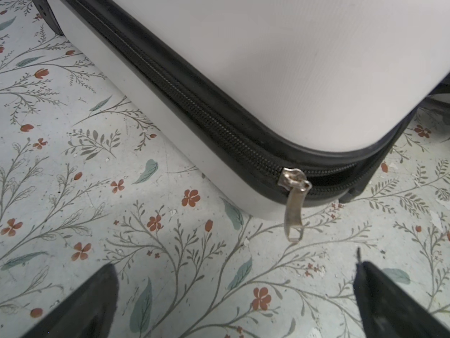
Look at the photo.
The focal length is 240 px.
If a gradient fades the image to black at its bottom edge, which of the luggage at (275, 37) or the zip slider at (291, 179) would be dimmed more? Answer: The zip slider.
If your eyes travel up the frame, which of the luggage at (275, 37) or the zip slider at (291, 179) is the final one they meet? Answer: The luggage.
